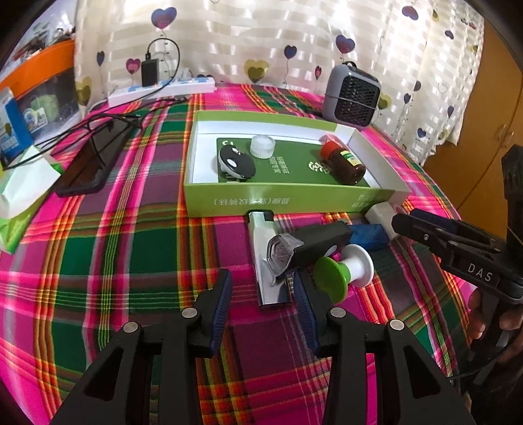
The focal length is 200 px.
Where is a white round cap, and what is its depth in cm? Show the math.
Pixel: (262, 145)
Edges: (250, 143), (274, 149)
Apparent span = √((274 - 250)² + (149 - 143)²) = 25 px
True span ≈ 2.7 cm
Depth = focal length · true span / apparent span = 200 · 2.7 / 25 = 21.6 cm
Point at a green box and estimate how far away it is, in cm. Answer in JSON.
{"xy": [211, 195], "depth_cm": 14.0}
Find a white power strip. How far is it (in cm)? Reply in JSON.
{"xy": [202, 84], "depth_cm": 35.3}
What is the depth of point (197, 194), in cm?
13.6
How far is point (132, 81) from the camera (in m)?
0.36
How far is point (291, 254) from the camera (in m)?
0.11
